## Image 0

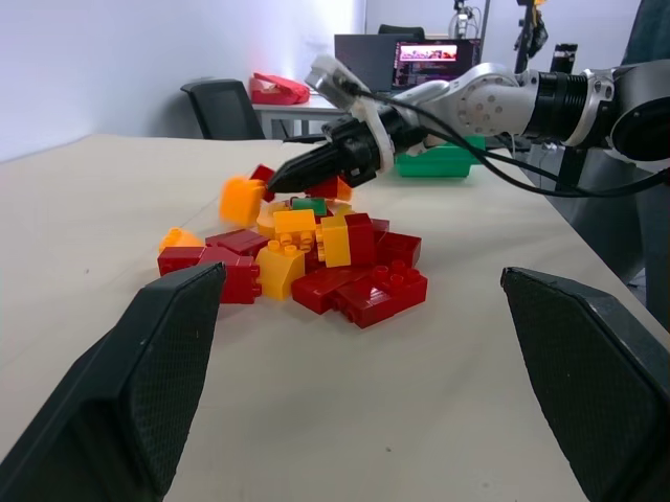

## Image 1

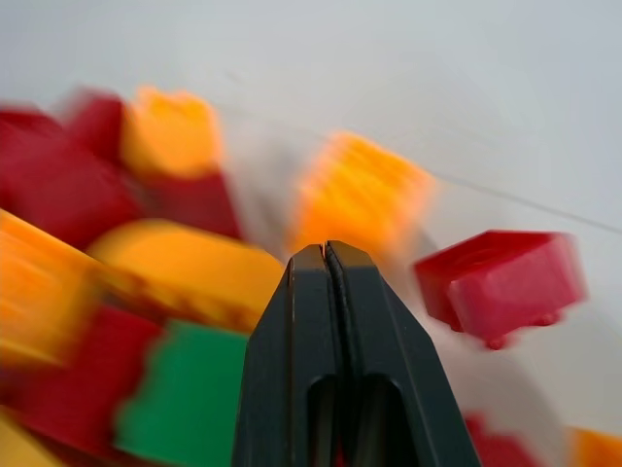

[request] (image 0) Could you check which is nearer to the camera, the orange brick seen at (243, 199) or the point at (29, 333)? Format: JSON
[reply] {"value": "point at (29, 333)"}
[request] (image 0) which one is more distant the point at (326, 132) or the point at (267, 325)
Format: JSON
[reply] {"value": "point at (326, 132)"}
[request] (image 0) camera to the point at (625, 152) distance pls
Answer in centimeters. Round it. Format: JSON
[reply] {"value_cm": 33}
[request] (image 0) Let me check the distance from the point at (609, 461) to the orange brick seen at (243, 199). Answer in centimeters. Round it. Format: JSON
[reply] {"value_cm": 36}
